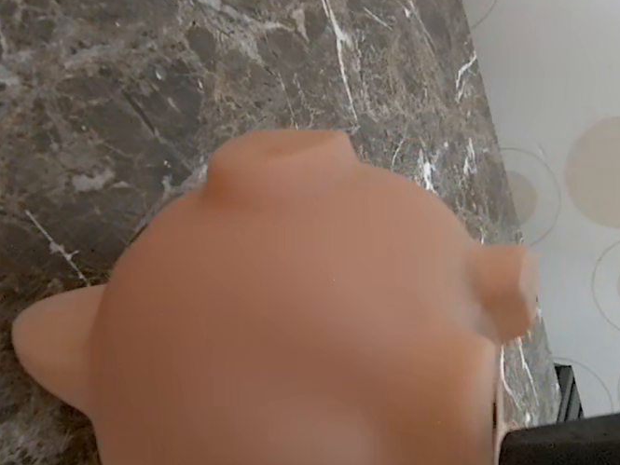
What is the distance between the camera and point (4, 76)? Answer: 16.4cm
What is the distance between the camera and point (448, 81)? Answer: 50.4cm
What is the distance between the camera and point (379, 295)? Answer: 11.4cm
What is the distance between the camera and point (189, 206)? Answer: 13.8cm
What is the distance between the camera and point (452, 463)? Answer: 10.6cm
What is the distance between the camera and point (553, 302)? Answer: 68.6cm
